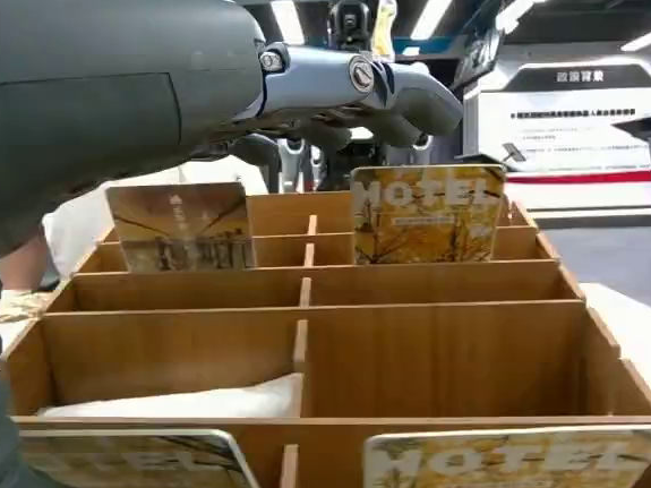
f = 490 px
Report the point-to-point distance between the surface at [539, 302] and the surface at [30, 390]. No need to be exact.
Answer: 158 millimeters.
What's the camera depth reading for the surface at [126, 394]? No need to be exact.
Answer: 160 millimeters.
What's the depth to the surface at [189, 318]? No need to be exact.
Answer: 155 millimeters.
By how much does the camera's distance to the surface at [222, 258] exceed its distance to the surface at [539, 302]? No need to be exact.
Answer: 27 millimeters.
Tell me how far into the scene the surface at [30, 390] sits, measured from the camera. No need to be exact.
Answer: 150 millimeters.
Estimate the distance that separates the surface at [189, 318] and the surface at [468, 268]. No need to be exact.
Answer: 92 millimeters.
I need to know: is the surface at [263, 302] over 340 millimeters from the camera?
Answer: No.
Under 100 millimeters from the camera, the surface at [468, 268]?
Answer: No.
